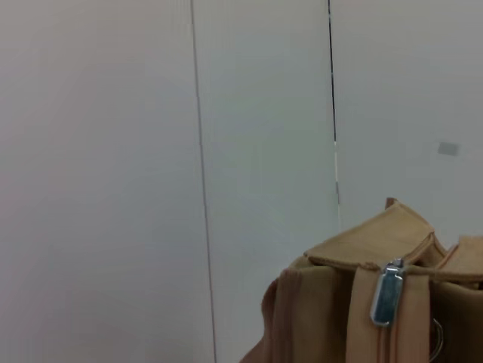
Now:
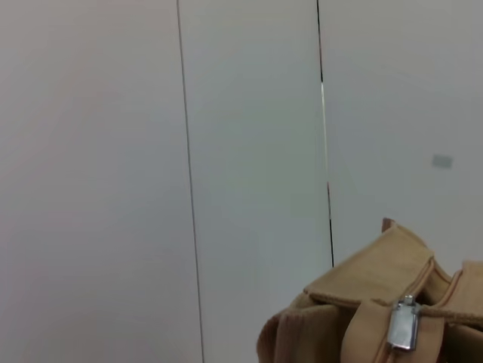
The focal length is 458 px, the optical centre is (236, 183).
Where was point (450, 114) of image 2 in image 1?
[458, 102]
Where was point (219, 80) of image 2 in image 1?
[230, 69]
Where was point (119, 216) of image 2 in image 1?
[136, 197]
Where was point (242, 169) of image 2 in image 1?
[253, 155]
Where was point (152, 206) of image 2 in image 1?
[166, 188]
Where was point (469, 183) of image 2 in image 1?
[476, 170]
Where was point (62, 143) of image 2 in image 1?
[83, 127]
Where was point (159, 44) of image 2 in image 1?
[173, 34]
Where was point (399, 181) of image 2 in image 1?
[407, 169]
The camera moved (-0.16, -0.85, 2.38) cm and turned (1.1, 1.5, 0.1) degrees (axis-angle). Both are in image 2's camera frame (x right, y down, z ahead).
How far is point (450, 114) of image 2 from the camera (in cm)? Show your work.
Match in image 1: (458, 102)
Lens distortion: small
Corrected for the turn = (458, 102) rotated by (-1.1, -1.5, -0.1) degrees = (443, 112)
Disparity in x = 443 - 450 = -7 px, too small to triangulate
Depth by eye ~ 78.0 cm
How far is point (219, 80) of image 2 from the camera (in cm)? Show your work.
Match in image 1: (230, 69)
Lens distortion: small
Corrected for the turn = (230, 69) rotated by (-1.1, -1.5, -0.1) degrees = (218, 78)
Disparity in y = 78 - 80 = -2 px, too small to triangulate
Depth by eye ~ 59.1 cm
